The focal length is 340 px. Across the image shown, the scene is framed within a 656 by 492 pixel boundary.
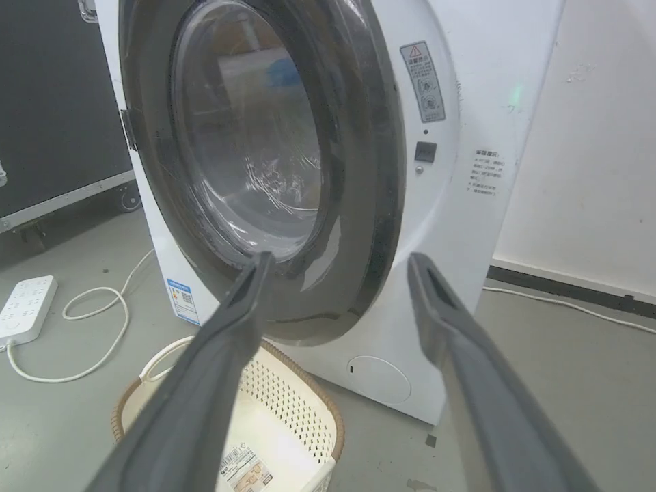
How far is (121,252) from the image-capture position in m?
1.10

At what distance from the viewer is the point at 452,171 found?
37.3cm

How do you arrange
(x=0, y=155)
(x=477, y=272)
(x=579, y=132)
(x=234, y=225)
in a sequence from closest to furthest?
1. (x=477, y=272)
2. (x=234, y=225)
3. (x=579, y=132)
4. (x=0, y=155)

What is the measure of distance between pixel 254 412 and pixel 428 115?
56.7cm

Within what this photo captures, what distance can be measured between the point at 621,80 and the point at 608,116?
0.07 meters

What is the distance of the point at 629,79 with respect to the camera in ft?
2.10

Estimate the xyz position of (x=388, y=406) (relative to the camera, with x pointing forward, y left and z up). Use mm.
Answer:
(599, -108, -289)

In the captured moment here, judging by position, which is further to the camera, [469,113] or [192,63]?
[192,63]

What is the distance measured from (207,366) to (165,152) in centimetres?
52.7

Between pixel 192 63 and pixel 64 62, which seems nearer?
pixel 192 63

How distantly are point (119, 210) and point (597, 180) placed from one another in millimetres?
1604

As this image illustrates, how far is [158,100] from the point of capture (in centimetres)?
47.9

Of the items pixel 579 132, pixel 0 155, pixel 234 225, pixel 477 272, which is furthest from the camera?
pixel 0 155

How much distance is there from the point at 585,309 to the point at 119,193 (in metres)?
1.60

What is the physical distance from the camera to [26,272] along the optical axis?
995 mm

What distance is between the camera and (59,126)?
1001 mm

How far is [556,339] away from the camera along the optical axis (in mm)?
770

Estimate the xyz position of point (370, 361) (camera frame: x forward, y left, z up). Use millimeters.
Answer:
(561, -71, -193)

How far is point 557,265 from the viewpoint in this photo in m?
0.87

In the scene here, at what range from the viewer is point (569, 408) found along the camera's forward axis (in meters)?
0.62

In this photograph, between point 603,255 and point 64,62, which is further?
point 64,62

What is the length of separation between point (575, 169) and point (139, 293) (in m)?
1.14

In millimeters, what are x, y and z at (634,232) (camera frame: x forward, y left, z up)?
(753, -716, 31)
